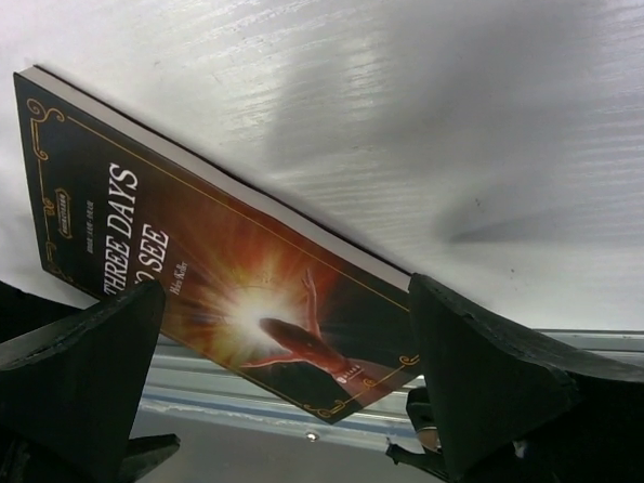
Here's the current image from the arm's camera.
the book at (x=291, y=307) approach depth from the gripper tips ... 2.1 centimeters
